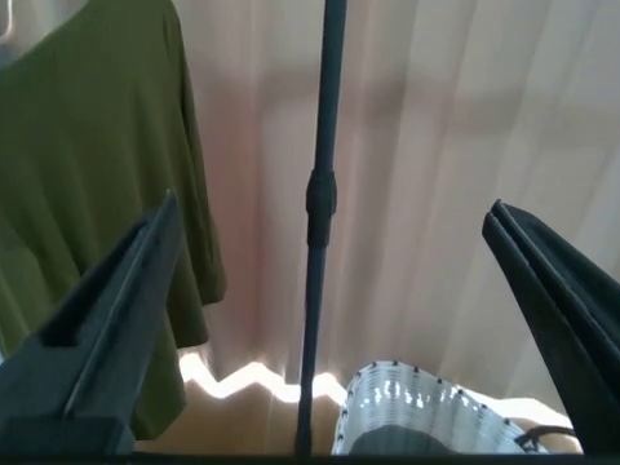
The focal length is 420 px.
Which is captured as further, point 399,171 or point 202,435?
point 202,435

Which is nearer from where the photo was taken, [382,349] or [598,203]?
[598,203]

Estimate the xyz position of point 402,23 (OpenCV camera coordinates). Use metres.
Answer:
(0.133, -0.299, 0.601)

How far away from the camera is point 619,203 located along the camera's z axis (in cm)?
75.9

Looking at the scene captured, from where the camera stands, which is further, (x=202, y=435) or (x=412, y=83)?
(x=202, y=435)

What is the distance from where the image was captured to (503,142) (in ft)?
2.317

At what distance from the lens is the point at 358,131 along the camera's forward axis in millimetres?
706

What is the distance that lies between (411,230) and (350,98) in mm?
292

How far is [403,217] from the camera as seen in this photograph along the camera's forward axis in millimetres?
807

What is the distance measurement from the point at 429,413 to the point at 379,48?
1.948ft

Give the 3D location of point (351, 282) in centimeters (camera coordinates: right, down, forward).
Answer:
(9.2, 10.9, 91.1)

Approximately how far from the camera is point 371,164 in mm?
741

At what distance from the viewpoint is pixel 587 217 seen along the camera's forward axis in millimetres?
780

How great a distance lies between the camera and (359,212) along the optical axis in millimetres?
804

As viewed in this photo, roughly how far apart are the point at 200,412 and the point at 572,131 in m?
0.987

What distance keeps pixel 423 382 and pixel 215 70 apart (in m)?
0.603

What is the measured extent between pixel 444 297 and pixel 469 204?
9.44 inches

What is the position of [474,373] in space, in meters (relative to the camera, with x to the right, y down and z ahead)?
(0.421, 0.362, 1.067)

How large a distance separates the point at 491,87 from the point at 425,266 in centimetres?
37.5

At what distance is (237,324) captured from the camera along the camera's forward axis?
1.016 meters

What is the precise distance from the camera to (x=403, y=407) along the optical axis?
0.718 meters
